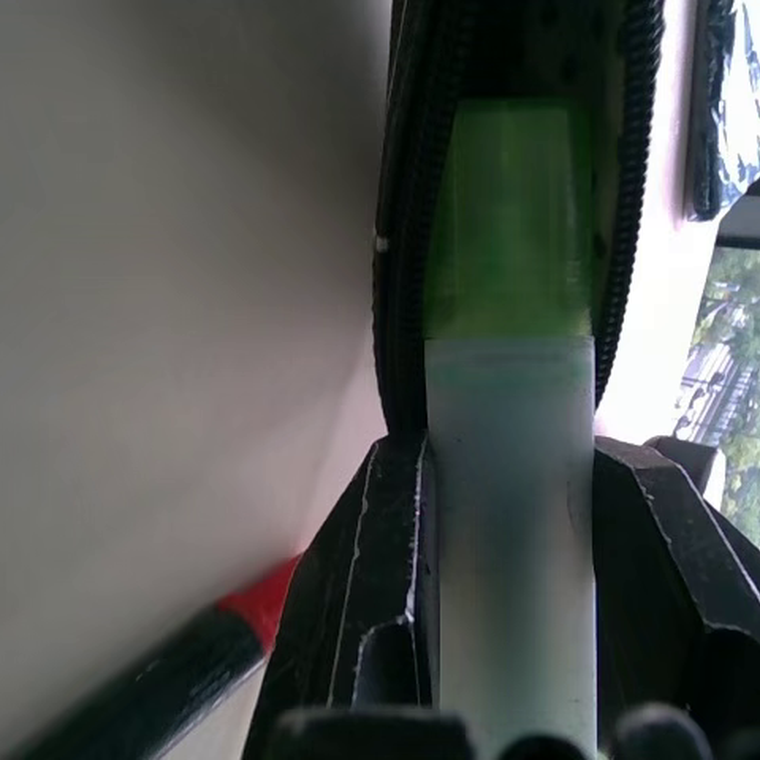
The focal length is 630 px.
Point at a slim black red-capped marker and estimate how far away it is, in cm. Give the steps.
Position in the image: (151, 705)
Edge pixels: (152, 650), (201, 716)
Span in the image = √((201 - 152)² + (716 - 650)²) = 82 px
True span ≈ 1.5 cm
Depth = focal length · true span / span in the image = 630 · 1.5 / 82 = 11.5 cm
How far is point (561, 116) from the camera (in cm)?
8.2
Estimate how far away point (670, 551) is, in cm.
6.3
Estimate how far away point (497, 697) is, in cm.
9.0
